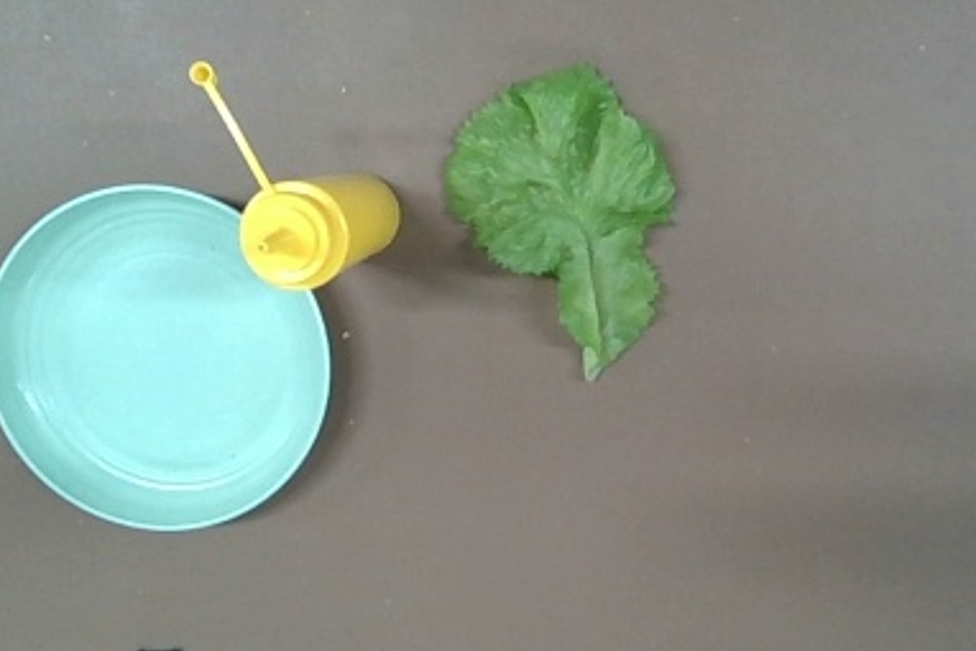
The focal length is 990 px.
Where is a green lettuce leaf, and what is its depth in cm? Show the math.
Location: (558, 177)
Endpoints: (494, 101), (655, 299)
Span in pixels = √((655 - 494)² + (299 - 101)²) = 255 px
Real span ≈ 14.2 cm
Distance = focal length · real span / span in pixels = 990 · 14.2 / 255 = 55.1 cm
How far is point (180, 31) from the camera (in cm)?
54.9
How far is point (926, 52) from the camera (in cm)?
53.9
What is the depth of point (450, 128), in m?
0.553
